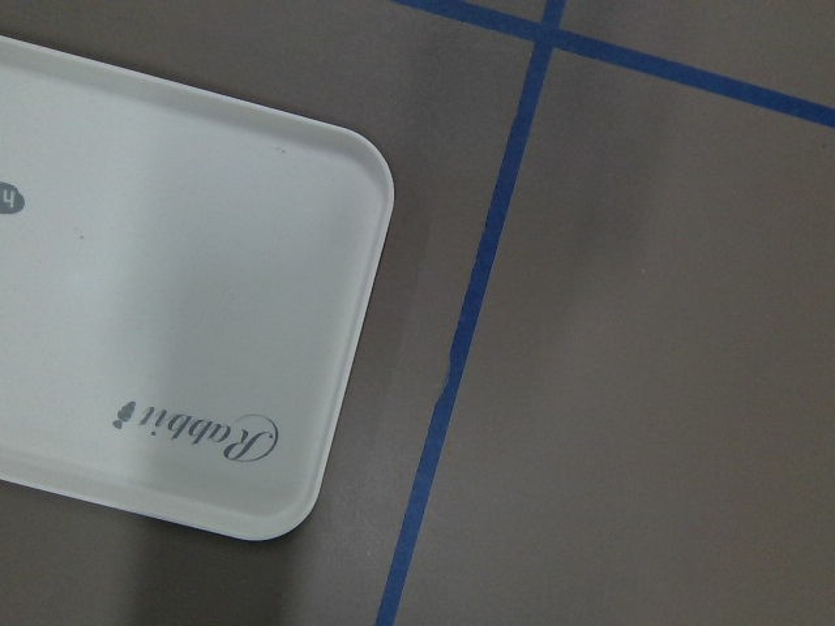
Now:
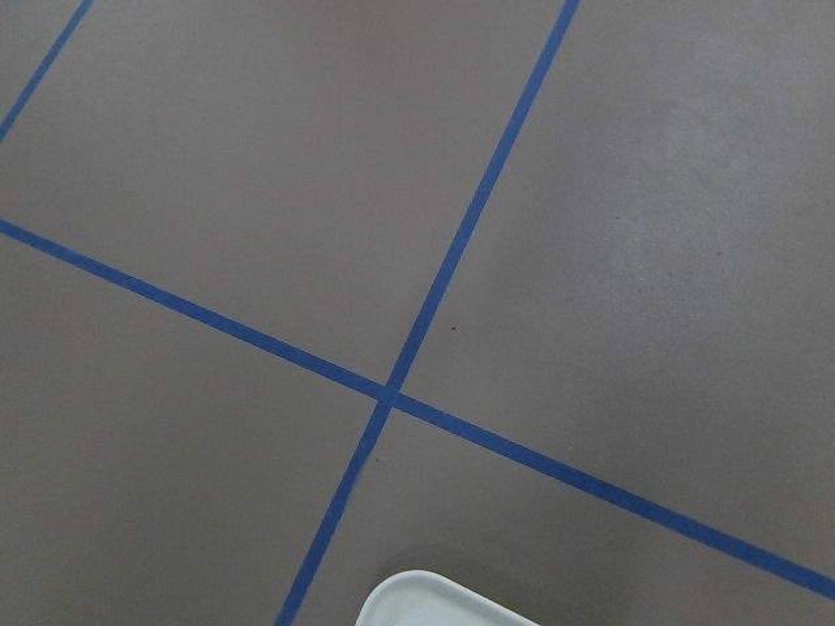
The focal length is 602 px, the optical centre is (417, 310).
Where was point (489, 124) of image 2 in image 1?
out of view
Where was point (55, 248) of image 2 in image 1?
out of view
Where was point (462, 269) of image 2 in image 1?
out of view
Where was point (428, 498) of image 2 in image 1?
out of view
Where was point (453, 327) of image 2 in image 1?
out of view
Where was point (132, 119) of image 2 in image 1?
out of view
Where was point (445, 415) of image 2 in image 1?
out of view
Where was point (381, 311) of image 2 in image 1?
out of view
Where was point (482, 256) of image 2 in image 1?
out of view
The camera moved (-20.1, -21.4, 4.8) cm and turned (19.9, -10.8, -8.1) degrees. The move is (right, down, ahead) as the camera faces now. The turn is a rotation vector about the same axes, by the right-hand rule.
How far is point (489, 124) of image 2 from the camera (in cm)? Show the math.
Same point in image 1: out of view, so can't triangulate
Depth by eye ≈ 43.2 cm
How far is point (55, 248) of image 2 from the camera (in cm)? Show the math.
Same point in image 1: out of view, so can't triangulate
Depth by eye ≈ 45.4 cm
